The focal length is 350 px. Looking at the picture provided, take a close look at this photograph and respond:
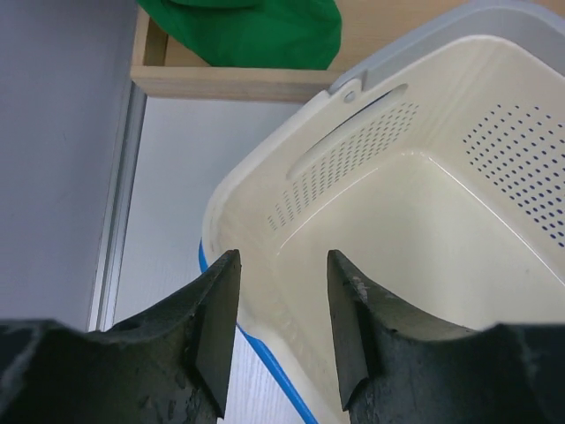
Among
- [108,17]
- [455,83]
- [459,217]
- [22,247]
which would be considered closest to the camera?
[455,83]

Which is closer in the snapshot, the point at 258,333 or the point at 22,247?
the point at 258,333

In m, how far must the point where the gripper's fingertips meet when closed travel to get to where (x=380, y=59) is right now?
0.14

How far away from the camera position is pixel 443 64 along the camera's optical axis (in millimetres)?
243

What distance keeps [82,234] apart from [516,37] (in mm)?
463

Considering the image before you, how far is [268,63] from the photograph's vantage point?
41.0cm

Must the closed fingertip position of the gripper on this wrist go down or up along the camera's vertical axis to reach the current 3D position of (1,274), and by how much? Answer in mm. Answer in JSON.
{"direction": "down", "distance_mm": 39}

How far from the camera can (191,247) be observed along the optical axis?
1.324ft

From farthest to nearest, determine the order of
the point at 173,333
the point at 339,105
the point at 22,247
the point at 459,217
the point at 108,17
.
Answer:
the point at 108,17, the point at 459,217, the point at 22,247, the point at 339,105, the point at 173,333

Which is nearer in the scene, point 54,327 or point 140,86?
point 54,327

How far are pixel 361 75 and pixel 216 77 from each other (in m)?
0.22

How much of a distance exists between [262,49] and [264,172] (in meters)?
0.25

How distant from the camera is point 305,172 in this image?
0.911 ft

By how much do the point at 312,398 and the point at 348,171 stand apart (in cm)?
21.2

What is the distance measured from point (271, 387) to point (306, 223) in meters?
0.18

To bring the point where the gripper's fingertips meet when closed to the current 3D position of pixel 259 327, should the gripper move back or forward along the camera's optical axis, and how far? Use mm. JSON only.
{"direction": "forward", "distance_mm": 68}

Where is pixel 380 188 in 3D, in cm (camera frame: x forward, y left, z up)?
(38.9, -10.4, 2.6)

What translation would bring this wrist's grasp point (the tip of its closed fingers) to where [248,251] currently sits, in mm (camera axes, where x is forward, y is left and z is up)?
(141, 31, -14)

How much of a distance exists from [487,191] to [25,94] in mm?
474

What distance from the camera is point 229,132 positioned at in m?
0.42

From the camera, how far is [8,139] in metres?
0.31

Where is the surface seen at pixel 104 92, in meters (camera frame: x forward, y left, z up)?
(0.435, 0.234, 0.152)

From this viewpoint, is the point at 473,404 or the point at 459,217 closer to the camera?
the point at 473,404

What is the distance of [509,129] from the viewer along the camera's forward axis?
0.28 metres

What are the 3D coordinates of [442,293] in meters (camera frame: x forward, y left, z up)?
(0.377, -0.170, -0.091)

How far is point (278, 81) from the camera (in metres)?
0.37

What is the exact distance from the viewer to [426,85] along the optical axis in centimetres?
26.0
